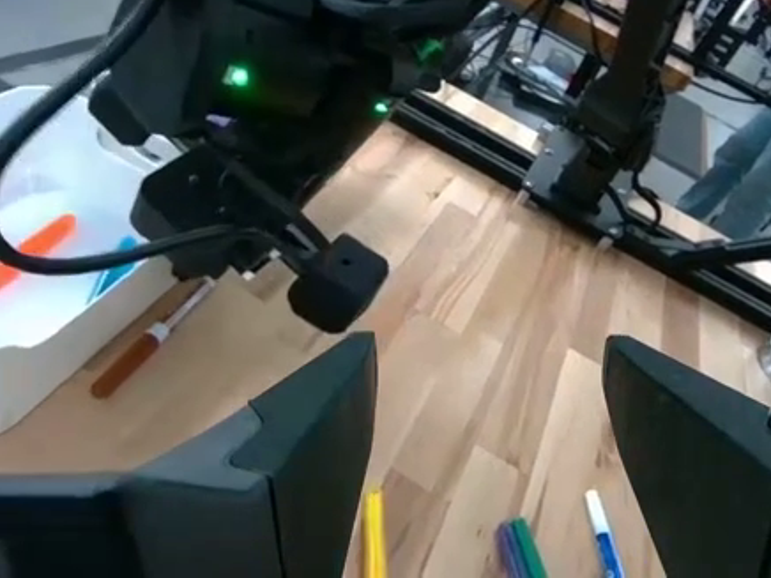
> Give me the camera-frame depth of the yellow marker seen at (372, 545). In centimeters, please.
31.2
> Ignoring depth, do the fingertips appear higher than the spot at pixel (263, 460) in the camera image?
yes
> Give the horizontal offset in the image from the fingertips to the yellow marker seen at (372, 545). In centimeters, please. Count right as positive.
-5.3
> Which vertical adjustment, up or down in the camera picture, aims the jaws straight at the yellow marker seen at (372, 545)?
down
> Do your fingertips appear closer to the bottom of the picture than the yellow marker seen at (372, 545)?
no
